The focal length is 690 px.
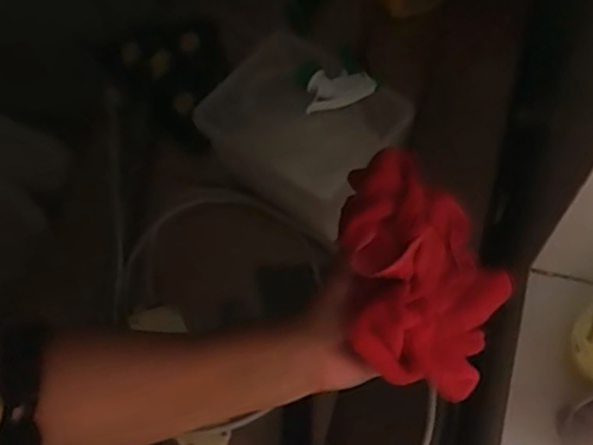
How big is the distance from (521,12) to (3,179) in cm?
94.7

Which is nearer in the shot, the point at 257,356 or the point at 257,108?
the point at 257,356

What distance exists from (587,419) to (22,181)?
1073 millimetres

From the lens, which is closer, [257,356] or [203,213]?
[257,356]

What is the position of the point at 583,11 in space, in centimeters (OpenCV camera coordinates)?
(30.9, -22.7, 73.0)

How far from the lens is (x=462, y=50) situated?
85.8 cm

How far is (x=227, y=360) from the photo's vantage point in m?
0.428

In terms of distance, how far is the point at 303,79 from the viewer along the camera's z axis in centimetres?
73.2

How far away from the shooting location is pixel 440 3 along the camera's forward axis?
2.825 feet

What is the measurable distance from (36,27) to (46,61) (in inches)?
3.16

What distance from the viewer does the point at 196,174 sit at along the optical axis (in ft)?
2.735

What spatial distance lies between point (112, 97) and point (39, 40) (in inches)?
19.55

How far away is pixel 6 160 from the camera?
126.1cm

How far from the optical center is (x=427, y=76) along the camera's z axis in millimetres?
900

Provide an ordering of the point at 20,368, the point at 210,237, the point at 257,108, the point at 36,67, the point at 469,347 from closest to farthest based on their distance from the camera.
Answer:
1. the point at 20,368
2. the point at 469,347
3. the point at 257,108
4. the point at 210,237
5. the point at 36,67

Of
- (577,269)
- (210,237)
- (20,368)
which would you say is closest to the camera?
(20,368)

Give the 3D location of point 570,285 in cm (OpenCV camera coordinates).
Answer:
(27.0, 6.2, 67.1)

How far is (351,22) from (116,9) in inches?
20.04

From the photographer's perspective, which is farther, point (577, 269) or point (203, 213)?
point (203, 213)

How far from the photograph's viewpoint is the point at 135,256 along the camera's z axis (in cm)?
83.8

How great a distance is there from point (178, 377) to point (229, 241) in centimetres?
40.2

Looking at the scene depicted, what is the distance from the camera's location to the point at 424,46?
89.2 cm

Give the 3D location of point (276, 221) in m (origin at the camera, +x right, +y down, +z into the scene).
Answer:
(-0.023, -0.001, 0.803)
